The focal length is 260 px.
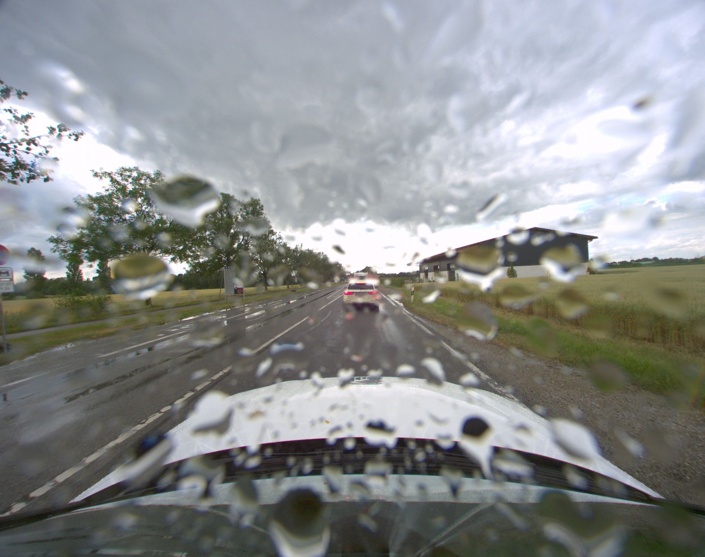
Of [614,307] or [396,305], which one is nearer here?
[614,307]

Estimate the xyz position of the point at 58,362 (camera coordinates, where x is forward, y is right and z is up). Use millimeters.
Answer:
(5909, -6706, -1893)

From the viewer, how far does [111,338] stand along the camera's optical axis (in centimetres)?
904

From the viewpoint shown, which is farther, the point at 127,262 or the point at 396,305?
the point at 127,262

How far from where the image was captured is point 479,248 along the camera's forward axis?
176 ft

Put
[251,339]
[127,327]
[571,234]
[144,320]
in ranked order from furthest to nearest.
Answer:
[571,234] → [144,320] → [127,327] → [251,339]

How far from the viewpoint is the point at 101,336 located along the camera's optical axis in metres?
9.44

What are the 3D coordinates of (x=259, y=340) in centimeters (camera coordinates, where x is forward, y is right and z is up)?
(685, -255, -162)

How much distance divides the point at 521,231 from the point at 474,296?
4540cm

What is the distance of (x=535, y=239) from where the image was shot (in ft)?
175

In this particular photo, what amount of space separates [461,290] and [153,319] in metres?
18.8

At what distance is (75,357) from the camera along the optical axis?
20.6 ft

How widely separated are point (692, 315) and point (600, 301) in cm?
214

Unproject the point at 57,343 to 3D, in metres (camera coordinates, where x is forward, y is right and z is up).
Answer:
(8.46, -9.62, -2.09)

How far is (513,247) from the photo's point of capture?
53259 mm

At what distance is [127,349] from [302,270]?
226 ft

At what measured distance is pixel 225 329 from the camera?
29.4ft

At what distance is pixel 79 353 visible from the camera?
22.2 ft

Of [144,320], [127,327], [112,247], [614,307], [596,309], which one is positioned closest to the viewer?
[614,307]

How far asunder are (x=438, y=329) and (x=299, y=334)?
403 centimetres

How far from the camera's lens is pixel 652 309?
639 centimetres

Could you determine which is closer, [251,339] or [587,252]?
[251,339]

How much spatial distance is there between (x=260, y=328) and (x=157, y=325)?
282 inches
